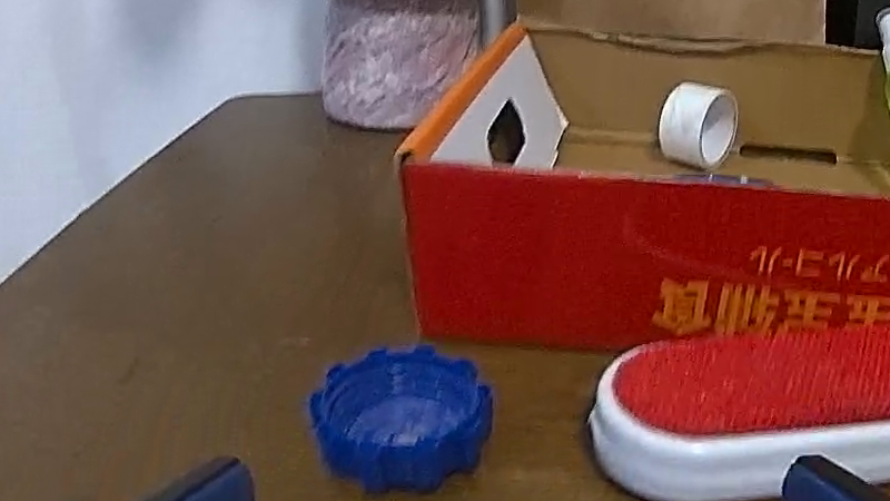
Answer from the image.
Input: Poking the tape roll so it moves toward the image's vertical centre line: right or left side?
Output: Right
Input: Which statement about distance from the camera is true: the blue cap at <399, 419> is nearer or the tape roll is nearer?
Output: The blue cap is nearer
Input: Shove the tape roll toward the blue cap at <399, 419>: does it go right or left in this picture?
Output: Left
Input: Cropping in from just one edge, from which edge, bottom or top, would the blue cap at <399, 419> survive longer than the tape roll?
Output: Top
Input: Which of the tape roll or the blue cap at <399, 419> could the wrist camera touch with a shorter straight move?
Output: The blue cap
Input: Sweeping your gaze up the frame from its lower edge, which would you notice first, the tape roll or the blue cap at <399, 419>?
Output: The blue cap
